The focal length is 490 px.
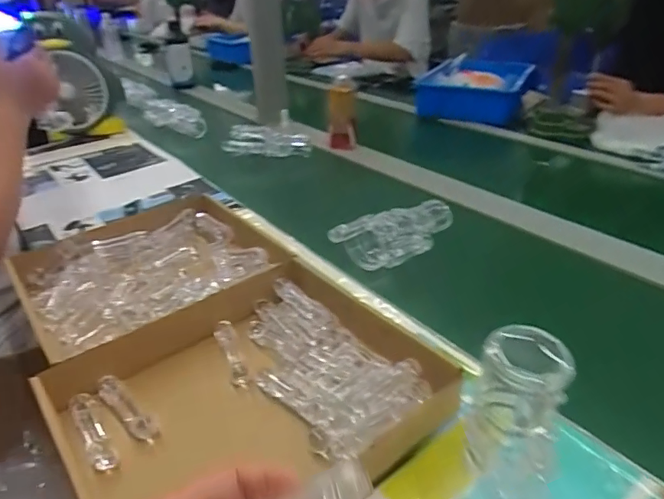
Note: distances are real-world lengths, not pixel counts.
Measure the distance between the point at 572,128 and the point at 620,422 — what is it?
78.1cm

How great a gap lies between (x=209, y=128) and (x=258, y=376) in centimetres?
96.4

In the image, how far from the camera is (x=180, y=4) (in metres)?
2.565

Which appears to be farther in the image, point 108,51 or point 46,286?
point 108,51

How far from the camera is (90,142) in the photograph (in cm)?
119.3

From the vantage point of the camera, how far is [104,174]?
103.5 centimetres

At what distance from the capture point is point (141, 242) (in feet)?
2.363

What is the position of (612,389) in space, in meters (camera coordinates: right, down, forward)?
(0.352, 0.176, 0.610)

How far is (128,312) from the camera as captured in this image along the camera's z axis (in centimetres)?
59.3

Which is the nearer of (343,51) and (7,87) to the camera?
(7,87)

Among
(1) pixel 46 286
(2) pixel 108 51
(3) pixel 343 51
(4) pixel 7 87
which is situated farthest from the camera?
(2) pixel 108 51

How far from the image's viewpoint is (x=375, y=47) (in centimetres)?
200.6

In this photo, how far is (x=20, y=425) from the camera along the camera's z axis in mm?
715

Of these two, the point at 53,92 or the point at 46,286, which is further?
the point at 53,92

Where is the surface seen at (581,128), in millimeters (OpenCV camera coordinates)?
(586, -283, 1141)

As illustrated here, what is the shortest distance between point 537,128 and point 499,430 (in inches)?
41.44

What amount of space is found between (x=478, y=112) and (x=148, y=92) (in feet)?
3.106

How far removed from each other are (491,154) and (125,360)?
3.453 feet

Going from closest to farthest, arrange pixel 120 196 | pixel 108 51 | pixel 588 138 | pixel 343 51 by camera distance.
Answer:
pixel 120 196
pixel 588 138
pixel 343 51
pixel 108 51

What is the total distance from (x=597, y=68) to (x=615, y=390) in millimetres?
884

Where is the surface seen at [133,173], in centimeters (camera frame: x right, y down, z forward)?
(-42.4, -16.3, 104.0)

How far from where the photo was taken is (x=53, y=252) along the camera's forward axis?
680mm

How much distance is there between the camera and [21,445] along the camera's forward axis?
719 mm
